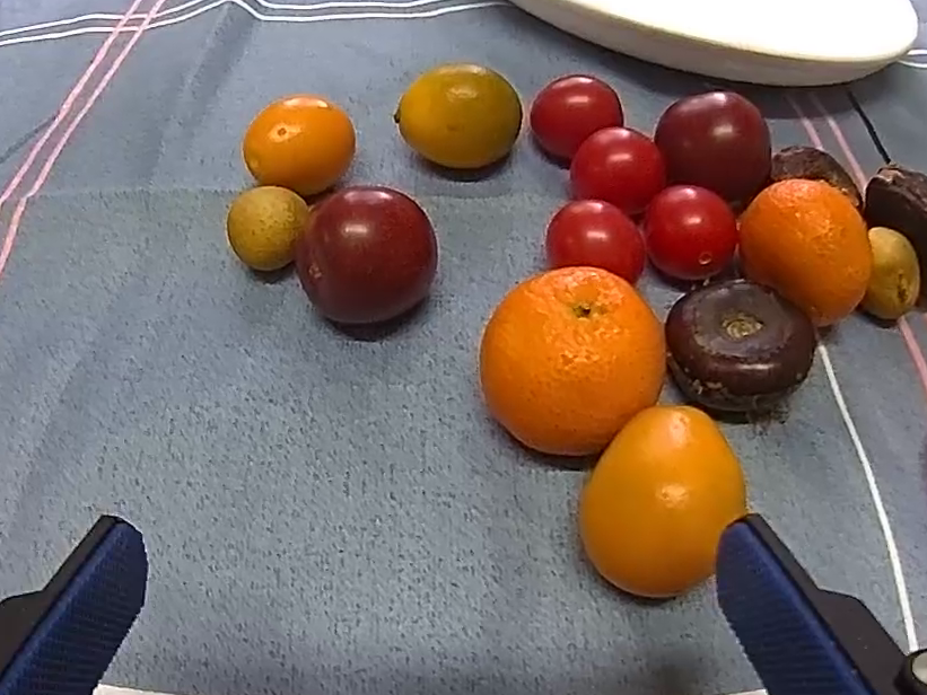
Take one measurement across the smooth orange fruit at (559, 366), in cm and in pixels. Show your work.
True size ≈ 4.5 cm
Edges: (499, 421), (640, 294)
Apparent size = √((640 - 499)² + (421 - 294)²) = 190 px
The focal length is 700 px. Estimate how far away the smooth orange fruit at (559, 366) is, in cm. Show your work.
Distance = focal length × true size / apparent size = 700 × 4.5 / 190 = 16.6 cm
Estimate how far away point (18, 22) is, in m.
0.330
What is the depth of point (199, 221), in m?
0.225
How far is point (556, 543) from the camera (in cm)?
15.9
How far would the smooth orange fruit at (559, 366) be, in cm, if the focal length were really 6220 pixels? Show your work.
Distance = focal length × true size / apparent size = 6220 × 4.5 / 190 = 147.3 cm
